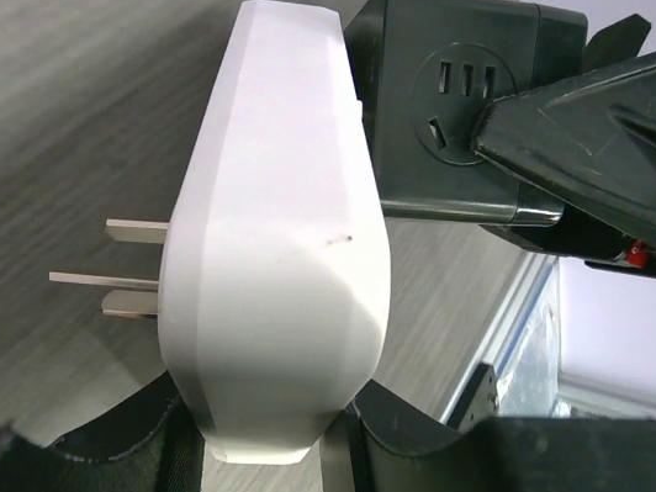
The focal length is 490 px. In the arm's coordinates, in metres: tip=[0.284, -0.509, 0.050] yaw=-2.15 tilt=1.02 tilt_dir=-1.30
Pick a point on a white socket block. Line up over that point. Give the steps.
White socket block: at (274, 289)
Spot straight below the gripper: (198, 326)
Gap right in the image ≈ -0.052 m, ignoring height (the point only appears right of the landing spot because of the viewpoint)
Gap up in the image ≈ 0.032 m
Image right, in the arm's axes = (cos(yaw), sin(yaw)) = (cos(-2.15), sin(-2.15)) = (-0.547, -0.837)
Image up, in the arm's axes = (-sin(yaw), cos(yaw)) = (0.837, -0.547)
Move = gap right × image right + gap up × image up = -0.052 × (-0.547, -0.837) + 0.032 × (0.837, -0.547) = (0.055, 0.026) m
Goal = tip + move = (0.284, -0.509) + (0.055, 0.026) = (0.339, -0.483) m
Length of the move = √(0.055² + 0.026²) = 0.061 m
Already lined up (within 0.02 m)? 0.061 ≥ 0.02, so no
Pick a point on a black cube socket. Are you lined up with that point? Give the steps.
Black cube socket: at (437, 54)
Spot straight below the gripper: (198, 326)
Gap right in the image ≈ 0.021 m
Gap up in the image ≈ 0.082 m
Image right, in the arm's axes = (cos(yaw), sin(yaw)) = (cos(-2.15), sin(-2.15)) = (-0.547, -0.837)
Image up, in the arm's axes = (-sin(yaw), cos(yaw)) = (0.837, -0.547)
Move = gap right × image right + gap up × image up = 0.021 × (-0.547, -0.837) + 0.082 × (0.837, -0.547) = (0.057, -0.062) m
Goal = tip + move = (0.284, -0.509) + (0.057, -0.062) = (0.341, -0.571) m
Length of the move = √(0.057² + (-0.062)²) = 0.084 m
Lined up (within 0.02 m)? 0.084 ≥ 0.02, so no
